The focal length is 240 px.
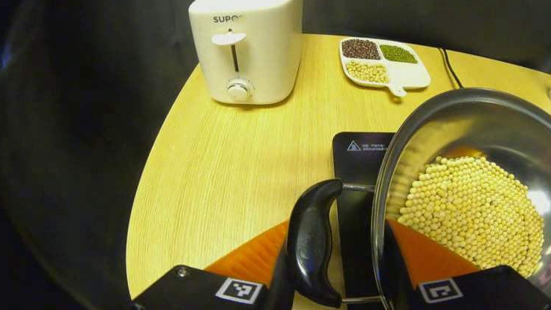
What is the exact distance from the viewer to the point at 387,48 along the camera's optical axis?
1.204ft

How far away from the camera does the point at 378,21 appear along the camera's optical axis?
392 millimetres

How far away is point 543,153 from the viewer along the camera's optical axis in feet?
0.40

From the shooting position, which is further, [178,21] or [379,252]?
[178,21]

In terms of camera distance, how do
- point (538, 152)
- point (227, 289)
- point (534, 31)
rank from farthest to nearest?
point (534, 31), point (538, 152), point (227, 289)

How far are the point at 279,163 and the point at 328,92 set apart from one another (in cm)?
14.5

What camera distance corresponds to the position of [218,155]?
0.896 feet

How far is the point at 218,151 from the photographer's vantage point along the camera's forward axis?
0.28m

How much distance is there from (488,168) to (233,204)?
0.26 metres

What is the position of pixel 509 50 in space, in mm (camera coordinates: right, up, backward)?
(582, 295, -324)

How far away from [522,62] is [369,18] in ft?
1.63

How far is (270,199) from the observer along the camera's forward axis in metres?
0.24

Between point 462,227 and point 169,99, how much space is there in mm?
730

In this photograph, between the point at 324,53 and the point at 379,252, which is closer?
the point at 379,252

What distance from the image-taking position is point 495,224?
13.3 centimetres

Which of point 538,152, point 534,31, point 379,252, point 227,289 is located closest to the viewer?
point 227,289

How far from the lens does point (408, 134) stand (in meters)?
0.13

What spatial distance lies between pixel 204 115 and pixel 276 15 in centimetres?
17.5

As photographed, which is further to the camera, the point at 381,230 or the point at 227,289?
the point at 381,230

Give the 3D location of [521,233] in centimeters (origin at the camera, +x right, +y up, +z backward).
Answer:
(21.1, -9.9, -11.9)

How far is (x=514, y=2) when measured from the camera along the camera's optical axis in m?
0.20

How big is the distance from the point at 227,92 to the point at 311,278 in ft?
0.82

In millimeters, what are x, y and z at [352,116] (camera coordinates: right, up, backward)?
(100, 57, -294)
